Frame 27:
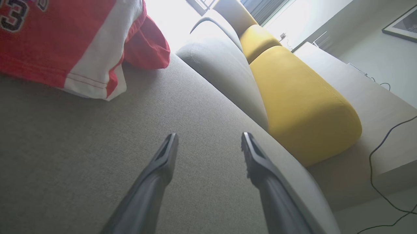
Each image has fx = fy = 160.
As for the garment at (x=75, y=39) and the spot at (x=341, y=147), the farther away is the spot at (x=341, y=147).
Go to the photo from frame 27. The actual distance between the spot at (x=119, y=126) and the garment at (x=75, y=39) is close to 10.4 centimeters.
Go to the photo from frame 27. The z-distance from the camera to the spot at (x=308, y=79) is 90.5 centimeters.
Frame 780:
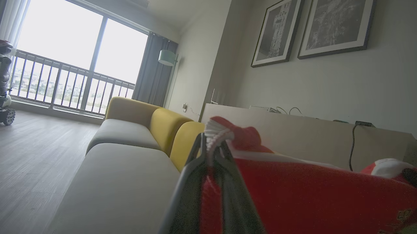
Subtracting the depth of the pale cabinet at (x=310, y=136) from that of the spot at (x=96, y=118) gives 227.5 centimeters.
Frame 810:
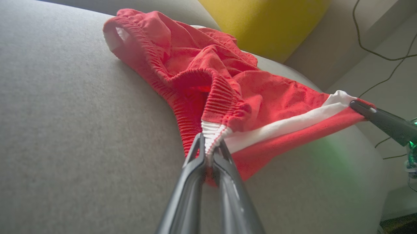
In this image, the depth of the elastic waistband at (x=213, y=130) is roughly 9.7 centimeters.
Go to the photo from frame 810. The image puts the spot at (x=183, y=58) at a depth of 19.3 centimeters.
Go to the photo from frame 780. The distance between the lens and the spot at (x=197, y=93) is 204.3 centimeters.
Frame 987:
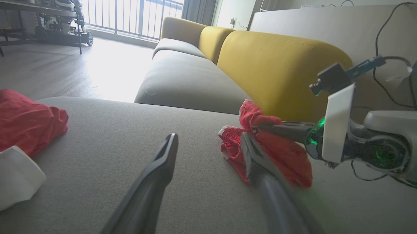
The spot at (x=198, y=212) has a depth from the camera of 21.4 centimeters.
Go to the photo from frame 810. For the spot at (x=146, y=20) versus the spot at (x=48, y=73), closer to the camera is the spot at (x=48, y=73).
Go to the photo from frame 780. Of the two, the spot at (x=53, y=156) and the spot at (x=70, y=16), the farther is the spot at (x=70, y=16).
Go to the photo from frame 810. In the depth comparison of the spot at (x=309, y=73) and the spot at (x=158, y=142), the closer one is the spot at (x=158, y=142).
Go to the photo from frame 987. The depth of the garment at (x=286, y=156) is 27.3 centimeters.
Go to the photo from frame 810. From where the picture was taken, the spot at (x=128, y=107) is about 13.8 centimeters away.
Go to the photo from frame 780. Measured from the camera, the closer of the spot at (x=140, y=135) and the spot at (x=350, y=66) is the spot at (x=350, y=66).
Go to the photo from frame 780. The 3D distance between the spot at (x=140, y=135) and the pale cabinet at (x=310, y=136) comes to 153.0 centimeters.
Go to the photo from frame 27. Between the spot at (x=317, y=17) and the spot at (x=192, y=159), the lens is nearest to the spot at (x=192, y=159).
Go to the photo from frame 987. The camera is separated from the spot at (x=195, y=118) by 43.3 centimeters.
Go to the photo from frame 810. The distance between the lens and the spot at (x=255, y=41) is 59.7 centimeters.
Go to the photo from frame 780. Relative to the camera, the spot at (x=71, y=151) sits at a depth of 166.0 centimeters.
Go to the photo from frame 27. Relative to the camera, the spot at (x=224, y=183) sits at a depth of 26.3 centimeters.
